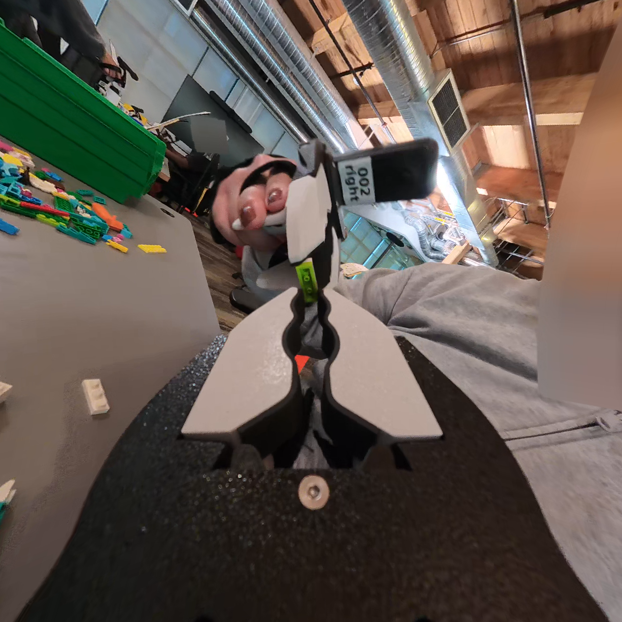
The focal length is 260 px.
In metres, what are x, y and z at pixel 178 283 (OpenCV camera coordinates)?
(-0.183, -0.038, 0.361)

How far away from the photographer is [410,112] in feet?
9.200

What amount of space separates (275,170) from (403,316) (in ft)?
0.805

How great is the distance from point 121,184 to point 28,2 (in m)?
1.452

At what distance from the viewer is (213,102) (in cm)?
468.4

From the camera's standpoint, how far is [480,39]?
2.648 meters

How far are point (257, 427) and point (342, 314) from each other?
0.184 feet

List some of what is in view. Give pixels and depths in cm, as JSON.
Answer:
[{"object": "grey table", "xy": [101, 319], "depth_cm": 21.4}, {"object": "lime-green plate", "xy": [308, 282], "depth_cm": 13.3}, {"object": "single white brick", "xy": [95, 396], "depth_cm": 15.4}, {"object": "green bin", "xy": [67, 124], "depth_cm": 39.5}, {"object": "grey sleeve", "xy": [437, 319], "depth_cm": 30.5}]

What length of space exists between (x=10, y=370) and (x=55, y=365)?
1.9 centimetres

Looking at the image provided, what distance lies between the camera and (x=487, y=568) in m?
0.041

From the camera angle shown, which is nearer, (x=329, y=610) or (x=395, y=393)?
(x=329, y=610)

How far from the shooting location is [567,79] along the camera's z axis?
239.3 cm

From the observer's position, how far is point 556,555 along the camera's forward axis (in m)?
0.045

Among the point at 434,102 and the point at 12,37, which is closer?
the point at 12,37

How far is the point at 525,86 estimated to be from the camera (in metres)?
2.081

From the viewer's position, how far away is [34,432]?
0.414 ft

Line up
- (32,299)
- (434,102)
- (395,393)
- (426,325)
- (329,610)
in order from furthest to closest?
(434,102) → (426,325) → (32,299) → (395,393) → (329,610)

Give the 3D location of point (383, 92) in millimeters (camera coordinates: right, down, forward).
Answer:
(1102, -3307, 3955)
